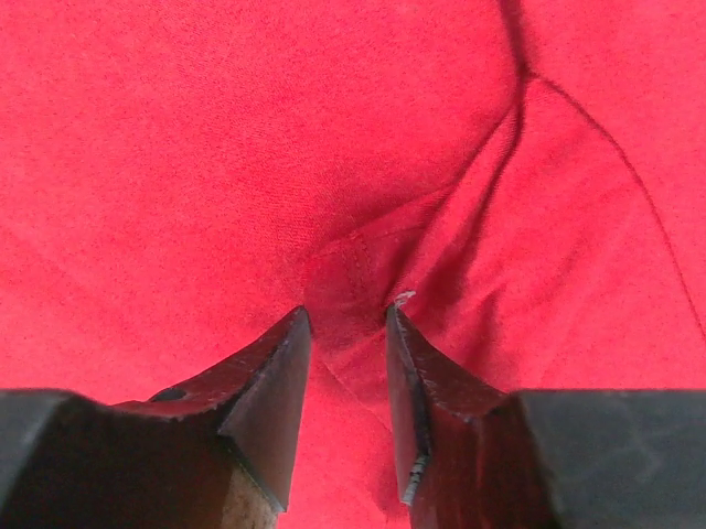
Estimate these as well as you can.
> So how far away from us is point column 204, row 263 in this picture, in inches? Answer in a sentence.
The range from the camera to point column 204, row 263 is 5.6 inches.
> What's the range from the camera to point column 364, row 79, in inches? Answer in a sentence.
The distance from the camera to point column 364, row 79 is 4.8 inches.
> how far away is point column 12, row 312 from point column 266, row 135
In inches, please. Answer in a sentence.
The actual distance between point column 266, row 135 and point column 12, row 312 is close to 4.1 inches.
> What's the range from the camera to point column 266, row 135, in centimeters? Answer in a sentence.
From the lens, point column 266, row 135 is about 12.5 centimeters away.
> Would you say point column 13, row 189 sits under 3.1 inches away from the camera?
no
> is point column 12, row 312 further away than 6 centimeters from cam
yes
